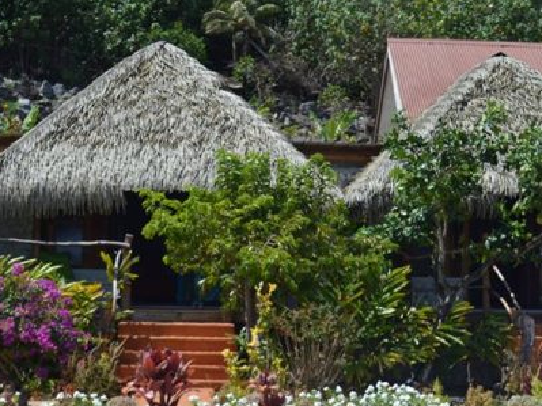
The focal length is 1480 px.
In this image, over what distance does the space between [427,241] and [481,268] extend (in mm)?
787

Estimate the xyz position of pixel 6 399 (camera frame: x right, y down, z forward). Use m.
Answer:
(-2.44, 1.81, 13.75)

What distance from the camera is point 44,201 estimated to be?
19073 millimetres

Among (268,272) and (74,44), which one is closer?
(268,272)

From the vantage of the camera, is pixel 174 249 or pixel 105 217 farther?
pixel 105 217

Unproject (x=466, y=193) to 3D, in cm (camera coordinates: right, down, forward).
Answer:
(237, -11, 1786)

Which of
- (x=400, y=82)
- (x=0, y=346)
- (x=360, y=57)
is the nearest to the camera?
(x=0, y=346)

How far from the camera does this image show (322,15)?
134 ft

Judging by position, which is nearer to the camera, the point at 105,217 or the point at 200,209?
the point at 200,209

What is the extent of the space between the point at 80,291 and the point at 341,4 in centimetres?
2447

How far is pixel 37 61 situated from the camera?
1641 inches

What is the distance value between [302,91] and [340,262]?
80.1 feet

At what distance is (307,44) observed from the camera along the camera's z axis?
136 ft

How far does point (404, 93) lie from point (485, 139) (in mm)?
7658

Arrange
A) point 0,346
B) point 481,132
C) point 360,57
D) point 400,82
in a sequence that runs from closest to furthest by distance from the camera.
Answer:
1. point 0,346
2. point 481,132
3. point 400,82
4. point 360,57

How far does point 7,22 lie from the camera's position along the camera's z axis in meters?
40.3

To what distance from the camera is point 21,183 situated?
19.1 meters

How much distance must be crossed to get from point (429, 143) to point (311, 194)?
1.57m

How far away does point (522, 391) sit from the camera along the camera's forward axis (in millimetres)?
16504

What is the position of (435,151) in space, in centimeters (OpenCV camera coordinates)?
(199, -62, 1782)

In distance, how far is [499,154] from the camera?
18.4m

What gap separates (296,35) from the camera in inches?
1631

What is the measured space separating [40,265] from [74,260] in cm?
224
